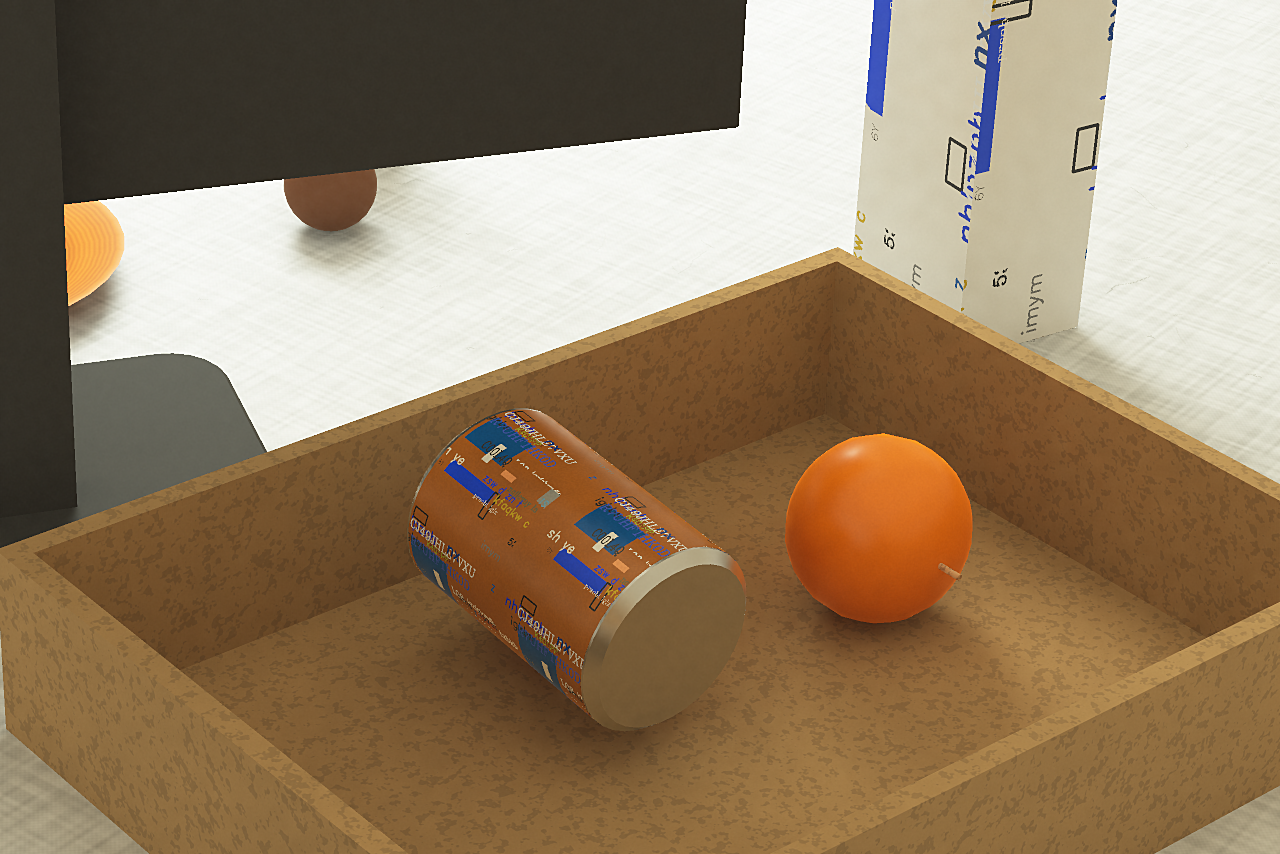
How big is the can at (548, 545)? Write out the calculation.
Physical size: about 12.7 cm
Opposite edges: (436, 456), (714, 679)
Apparent size = sqrt((714 - 436)^2 + (679 - 456)^2) = 356 px
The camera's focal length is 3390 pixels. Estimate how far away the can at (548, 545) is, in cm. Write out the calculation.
Depth = focal length * physical size / apparent size = 3390 * 12.7 / 356 = 120.9 cm
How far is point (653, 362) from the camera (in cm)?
134.2
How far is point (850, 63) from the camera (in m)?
1.756
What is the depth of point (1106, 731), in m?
1.120
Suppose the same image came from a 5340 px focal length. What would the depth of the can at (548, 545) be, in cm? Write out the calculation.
Depth = focal length * physical size / apparent size = 5340 * 12.7 / 356 = 190.5 cm
